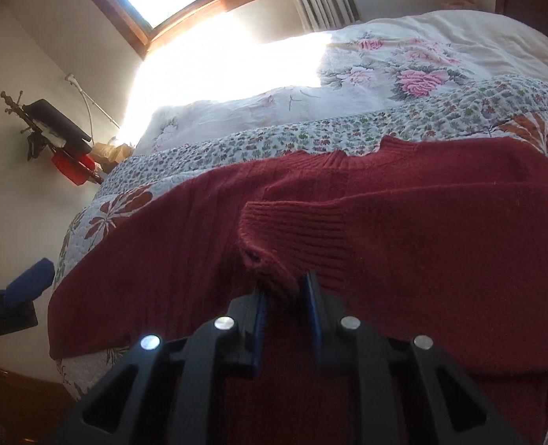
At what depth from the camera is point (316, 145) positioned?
1.034 ft

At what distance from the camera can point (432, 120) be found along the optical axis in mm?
247

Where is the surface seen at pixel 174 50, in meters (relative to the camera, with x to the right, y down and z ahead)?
(-0.772, -1.284, 1.369)

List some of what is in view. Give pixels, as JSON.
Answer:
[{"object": "ribbed cuff", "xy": [291, 232]}, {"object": "maroon sweater", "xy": [189, 245]}]

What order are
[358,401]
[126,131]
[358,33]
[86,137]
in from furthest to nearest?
1. [126,131]
2. [86,137]
3. [358,33]
4. [358,401]

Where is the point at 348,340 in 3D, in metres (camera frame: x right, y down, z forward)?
(0.025, 0.041, 0.073)

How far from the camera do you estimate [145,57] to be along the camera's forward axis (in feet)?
4.658

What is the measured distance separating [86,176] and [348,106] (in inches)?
85.38

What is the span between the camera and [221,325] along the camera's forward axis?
0.082 meters

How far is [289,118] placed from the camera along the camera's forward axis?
0.558 meters

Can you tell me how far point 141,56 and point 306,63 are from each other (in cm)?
164.0

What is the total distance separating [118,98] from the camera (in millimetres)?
1789

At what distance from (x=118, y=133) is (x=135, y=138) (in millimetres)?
251

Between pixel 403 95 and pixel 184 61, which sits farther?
pixel 184 61

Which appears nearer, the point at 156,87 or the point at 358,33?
the point at 358,33

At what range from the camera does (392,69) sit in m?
0.487

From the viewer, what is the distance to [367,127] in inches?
12.72

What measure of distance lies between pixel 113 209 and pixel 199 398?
36.8cm
